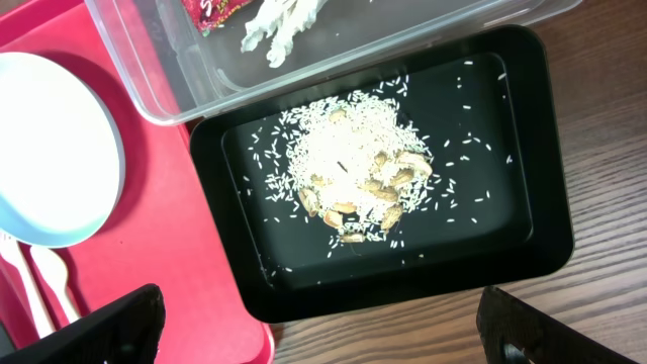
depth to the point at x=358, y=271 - 30.6 centimeters
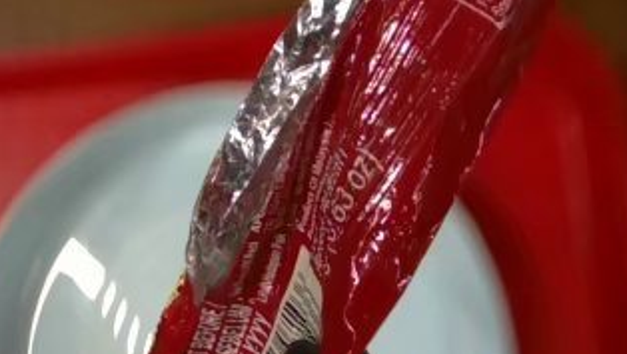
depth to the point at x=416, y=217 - 7.5 centimeters
